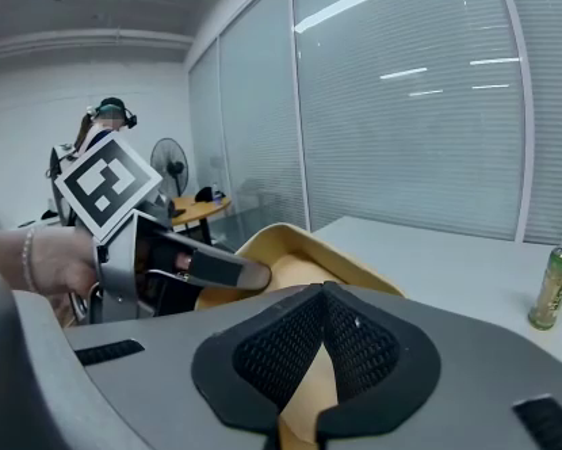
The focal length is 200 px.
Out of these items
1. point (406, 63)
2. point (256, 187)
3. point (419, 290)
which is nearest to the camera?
point (419, 290)

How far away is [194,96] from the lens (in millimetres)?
2181

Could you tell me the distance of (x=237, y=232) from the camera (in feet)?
7.063

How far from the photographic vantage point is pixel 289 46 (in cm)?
92.2

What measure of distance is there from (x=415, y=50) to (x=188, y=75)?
2.798 metres

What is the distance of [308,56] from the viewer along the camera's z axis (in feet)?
2.829

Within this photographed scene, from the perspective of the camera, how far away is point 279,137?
1219 mm

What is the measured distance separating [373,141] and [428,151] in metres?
0.247

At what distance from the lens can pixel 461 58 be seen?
0.384 m

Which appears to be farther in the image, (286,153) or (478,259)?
(286,153)

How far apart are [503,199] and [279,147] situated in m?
1.195

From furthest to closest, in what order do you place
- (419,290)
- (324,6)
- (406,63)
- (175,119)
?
(175,119), (324,6), (406,63), (419,290)

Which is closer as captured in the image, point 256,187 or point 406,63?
point 406,63

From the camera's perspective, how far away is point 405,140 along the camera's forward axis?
668mm

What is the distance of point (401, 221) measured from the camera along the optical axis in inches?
31.63

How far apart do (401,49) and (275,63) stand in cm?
80.2

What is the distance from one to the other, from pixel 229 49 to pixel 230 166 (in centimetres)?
104.8

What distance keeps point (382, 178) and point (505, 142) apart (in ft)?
1.675

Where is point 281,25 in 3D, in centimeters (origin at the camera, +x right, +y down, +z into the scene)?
(-5.9, -121.0, 90.5)

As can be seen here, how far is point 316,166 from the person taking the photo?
1079 millimetres

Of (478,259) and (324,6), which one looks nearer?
(478,259)

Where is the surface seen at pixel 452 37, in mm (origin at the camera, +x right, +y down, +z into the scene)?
(586, -647, 365)

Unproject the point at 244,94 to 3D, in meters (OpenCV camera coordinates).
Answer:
(-0.316, -0.979, 1.376)
